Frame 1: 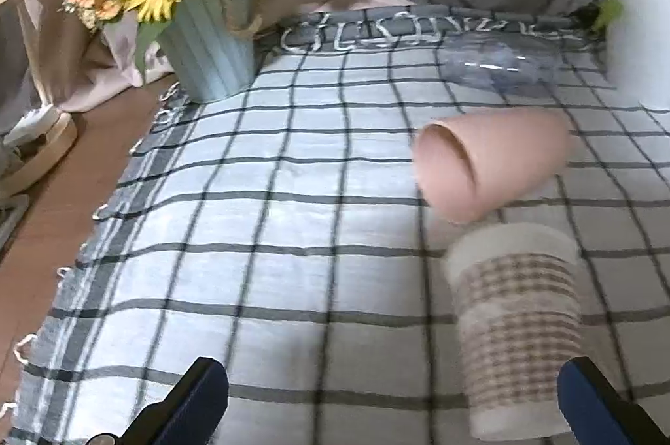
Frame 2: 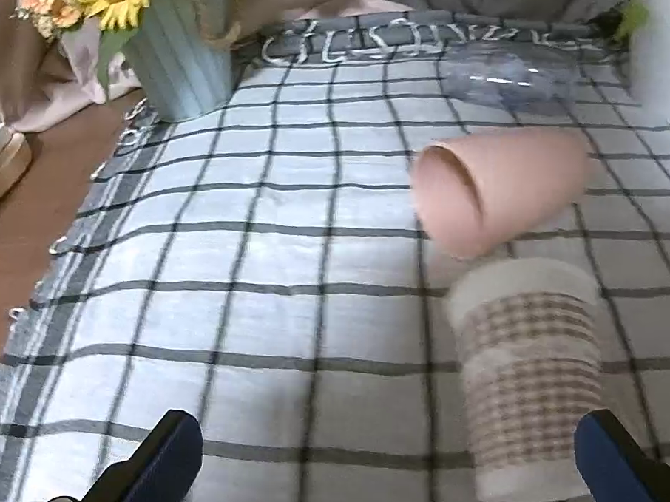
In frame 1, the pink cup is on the right.
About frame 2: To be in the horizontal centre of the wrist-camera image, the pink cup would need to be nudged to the left.
